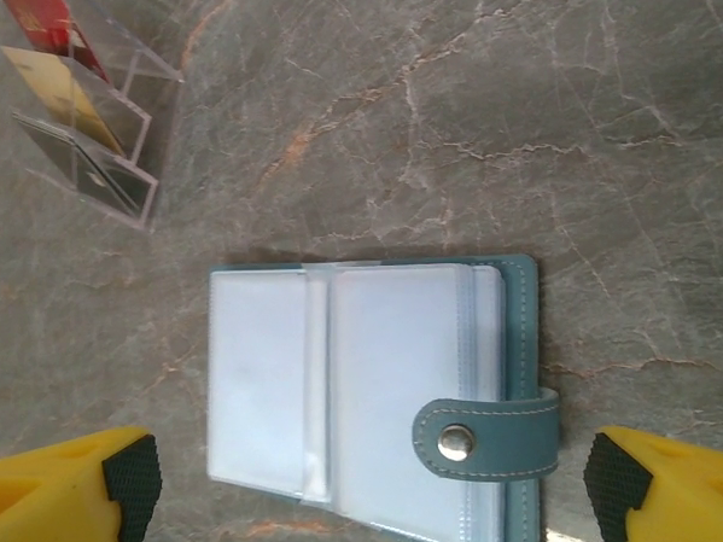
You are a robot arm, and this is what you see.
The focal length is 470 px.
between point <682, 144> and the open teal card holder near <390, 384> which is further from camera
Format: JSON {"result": "open teal card holder near <390, 384>"}
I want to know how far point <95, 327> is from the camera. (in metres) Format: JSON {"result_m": 0.329}
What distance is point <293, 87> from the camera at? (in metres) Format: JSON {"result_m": 0.219}
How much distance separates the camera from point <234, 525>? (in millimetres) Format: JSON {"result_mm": 237}
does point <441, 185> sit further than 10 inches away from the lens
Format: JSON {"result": false}
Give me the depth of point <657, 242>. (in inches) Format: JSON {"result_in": 5.1}
